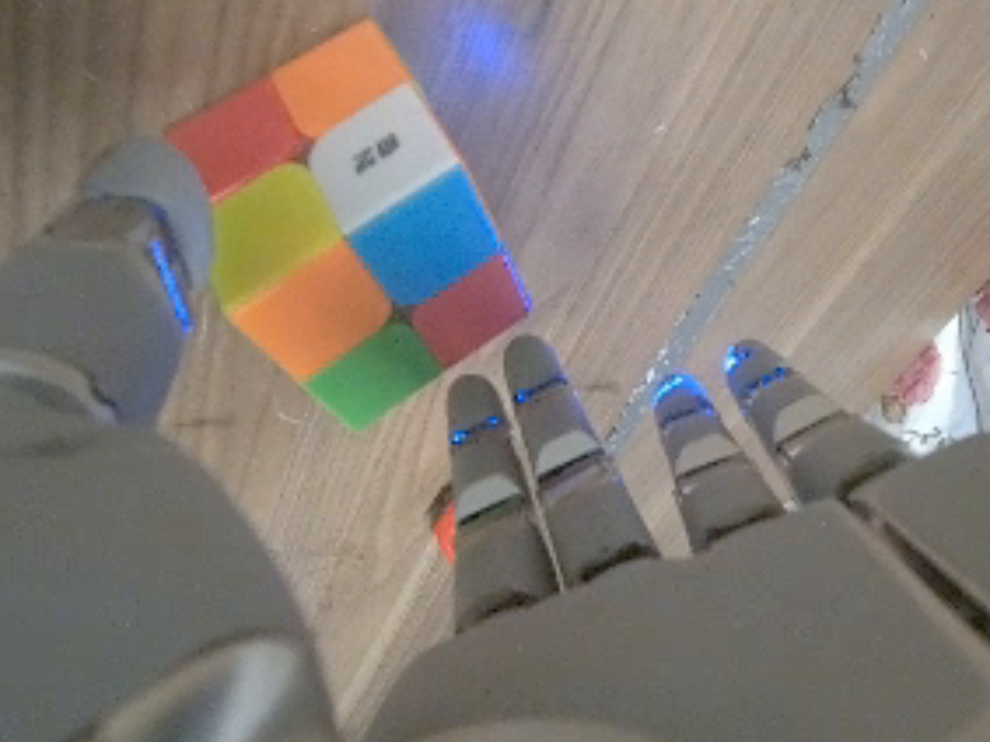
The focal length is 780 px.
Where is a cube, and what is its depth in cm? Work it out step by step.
Position in the image: (355, 222)
Endpoints: (219, 306), (459, 162)
Span in the image = √((459 − 219)² + (306 − 162)²) = 280 px
True span ≈ 4.8 cm
Depth = focal length × true span ÷ span in the image = 780 × 4.8 ÷ 280 = 13.4 cm
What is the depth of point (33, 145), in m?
0.147
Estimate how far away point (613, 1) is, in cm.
19.5
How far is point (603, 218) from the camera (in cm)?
25.2
